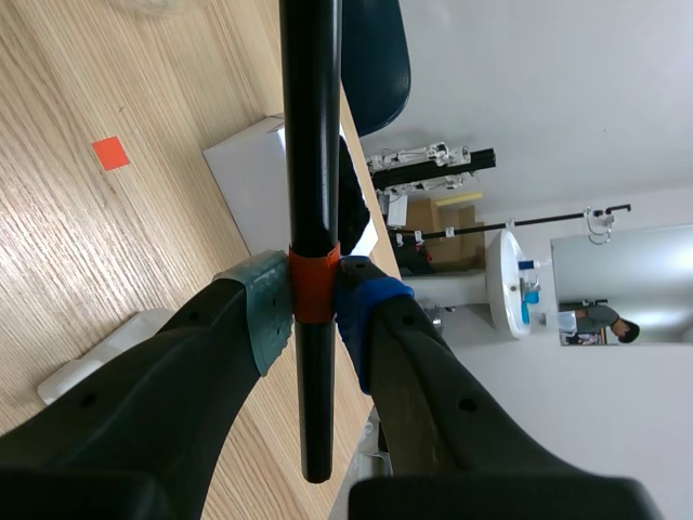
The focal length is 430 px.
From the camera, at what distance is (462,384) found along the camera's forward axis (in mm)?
70

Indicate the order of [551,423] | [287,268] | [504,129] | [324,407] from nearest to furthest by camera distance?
[287,268] → [324,407] → [504,129] → [551,423]

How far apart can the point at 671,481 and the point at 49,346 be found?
2579 mm

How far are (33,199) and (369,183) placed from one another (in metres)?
0.475

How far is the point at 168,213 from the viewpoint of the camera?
0.311 m

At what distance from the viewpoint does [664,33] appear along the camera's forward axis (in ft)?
4.561

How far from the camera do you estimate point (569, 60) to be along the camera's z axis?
1.524 m

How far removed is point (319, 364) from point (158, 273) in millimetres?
211

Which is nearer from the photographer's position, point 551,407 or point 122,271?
point 122,271

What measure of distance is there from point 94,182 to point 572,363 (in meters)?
2.476

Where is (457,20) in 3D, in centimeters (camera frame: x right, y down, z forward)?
(35.4, -80.6, 142.2)

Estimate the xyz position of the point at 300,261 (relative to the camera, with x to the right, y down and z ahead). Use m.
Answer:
(-0.014, 0.001, 0.117)

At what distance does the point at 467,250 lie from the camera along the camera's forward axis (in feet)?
8.236

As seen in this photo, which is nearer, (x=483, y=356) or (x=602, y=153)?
(x=602, y=153)

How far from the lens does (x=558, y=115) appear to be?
5.839ft

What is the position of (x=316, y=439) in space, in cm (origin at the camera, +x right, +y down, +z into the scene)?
(-1.3, 6.3, 14.7)

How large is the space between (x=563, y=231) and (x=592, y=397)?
2.998ft

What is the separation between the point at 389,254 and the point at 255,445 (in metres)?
0.395

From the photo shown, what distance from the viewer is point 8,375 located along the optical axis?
214 mm

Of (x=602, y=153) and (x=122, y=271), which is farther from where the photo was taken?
(x=602, y=153)

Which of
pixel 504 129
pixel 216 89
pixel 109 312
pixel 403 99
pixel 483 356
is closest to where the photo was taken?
pixel 109 312

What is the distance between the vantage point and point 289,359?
42.4cm

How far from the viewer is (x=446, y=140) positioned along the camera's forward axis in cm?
198.2
